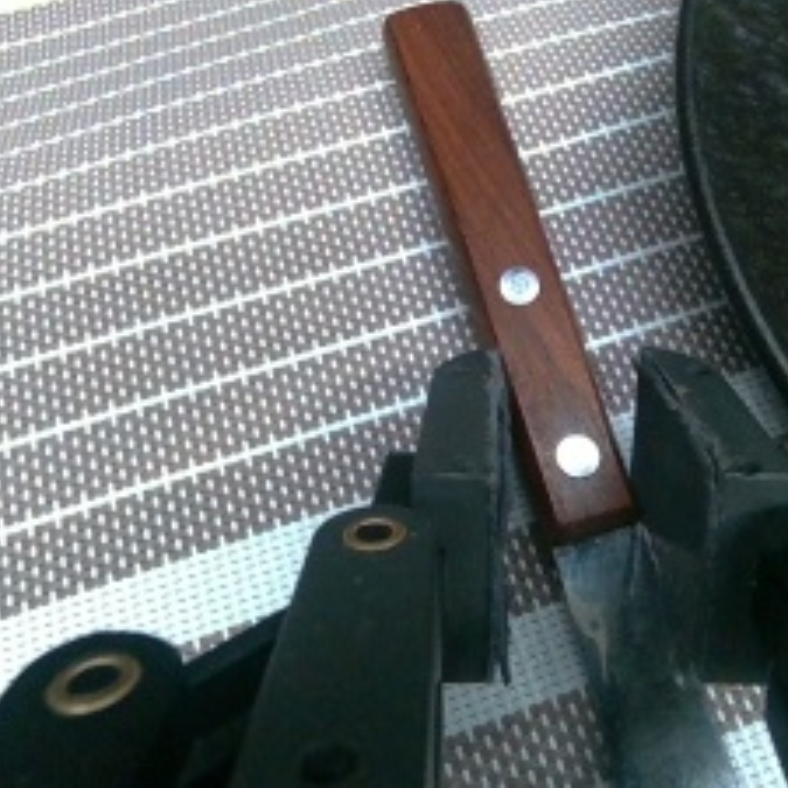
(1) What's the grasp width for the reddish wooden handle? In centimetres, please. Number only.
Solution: 1.1
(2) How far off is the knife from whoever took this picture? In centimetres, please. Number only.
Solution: 8.2
